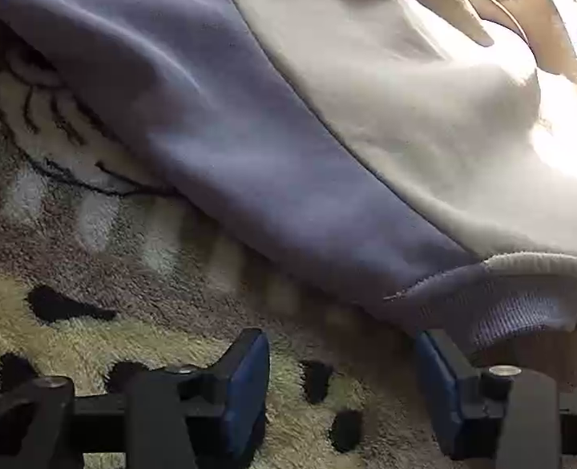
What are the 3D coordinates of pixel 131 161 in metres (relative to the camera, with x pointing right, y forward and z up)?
(-0.055, 0.205, 0.025)

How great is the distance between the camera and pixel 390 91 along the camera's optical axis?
0.959 feet

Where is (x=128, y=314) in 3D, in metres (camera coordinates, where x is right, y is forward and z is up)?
(-0.048, 0.176, -0.024)

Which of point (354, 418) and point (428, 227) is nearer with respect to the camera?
point (354, 418)

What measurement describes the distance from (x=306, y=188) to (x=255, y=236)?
0.031 m

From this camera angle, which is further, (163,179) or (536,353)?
(536,353)

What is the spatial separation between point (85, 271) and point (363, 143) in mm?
137

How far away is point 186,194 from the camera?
8.23 inches

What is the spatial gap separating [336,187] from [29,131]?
116 millimetres

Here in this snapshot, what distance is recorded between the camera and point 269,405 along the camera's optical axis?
184 mm

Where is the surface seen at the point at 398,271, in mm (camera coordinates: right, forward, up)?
(40, 214, -13)

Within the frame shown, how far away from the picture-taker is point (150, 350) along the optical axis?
6.82 inches

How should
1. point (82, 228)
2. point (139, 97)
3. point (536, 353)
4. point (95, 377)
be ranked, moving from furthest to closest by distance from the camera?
point (536, 353), point (139, 97), point (82, 228), point (95, 377)

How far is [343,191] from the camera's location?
22.8 cm

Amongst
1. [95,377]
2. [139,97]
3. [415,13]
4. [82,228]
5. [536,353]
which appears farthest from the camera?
[415,13]

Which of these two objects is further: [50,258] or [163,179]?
[163,179]

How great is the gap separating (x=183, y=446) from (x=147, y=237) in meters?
0.123

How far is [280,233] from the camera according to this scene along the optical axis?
0.210 m

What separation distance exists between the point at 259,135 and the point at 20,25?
10.3cm

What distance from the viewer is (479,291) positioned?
0.217 meters

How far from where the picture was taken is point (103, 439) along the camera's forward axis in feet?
0.305

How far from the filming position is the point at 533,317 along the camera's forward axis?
0.227m

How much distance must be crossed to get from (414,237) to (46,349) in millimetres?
136
